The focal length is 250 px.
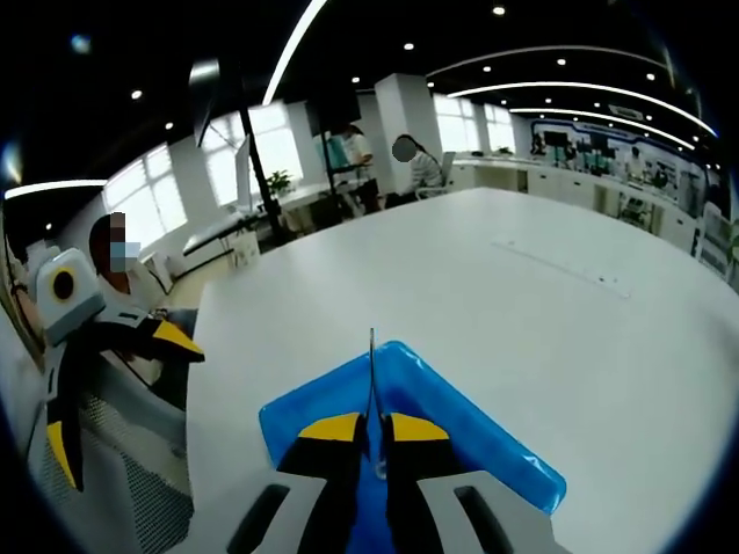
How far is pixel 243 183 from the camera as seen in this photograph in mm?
696

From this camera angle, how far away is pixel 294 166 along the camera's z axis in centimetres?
367.8

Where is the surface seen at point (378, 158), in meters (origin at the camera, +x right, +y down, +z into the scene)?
(0.162, -2.171, 4.082)

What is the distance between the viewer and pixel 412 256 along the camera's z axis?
0.445m

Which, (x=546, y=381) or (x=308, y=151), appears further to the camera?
(x=308, y=151)

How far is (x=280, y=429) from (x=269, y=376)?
0.118m

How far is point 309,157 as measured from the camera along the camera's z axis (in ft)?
12.248

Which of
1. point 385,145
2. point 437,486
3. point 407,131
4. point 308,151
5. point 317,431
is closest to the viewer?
point 437,486

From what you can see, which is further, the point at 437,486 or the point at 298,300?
the point at 298,300

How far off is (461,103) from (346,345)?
5.886 metres

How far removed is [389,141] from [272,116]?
2054mm

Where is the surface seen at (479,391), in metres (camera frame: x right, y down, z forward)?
(0.097, 0.098, 0.181)

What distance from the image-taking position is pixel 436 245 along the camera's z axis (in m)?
0.478

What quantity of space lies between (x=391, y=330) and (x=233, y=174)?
4043mm

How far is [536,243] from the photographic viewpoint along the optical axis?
1.354 feet

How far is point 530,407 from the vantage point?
150 mm

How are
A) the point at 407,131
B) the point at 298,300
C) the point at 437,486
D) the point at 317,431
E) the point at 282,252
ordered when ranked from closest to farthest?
the point at 437,486 < the point at 317,431 < the point at 298,300 < the point at 282,252 < the point at 407,131

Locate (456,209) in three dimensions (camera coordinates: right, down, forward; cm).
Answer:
(26.8, -21.5, 70.8)

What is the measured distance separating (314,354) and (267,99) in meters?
4.277

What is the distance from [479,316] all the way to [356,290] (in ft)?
0.611

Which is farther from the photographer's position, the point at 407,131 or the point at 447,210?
the point at 407,131

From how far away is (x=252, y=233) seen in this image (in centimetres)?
56.4

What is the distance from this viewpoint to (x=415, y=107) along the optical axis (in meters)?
3.222
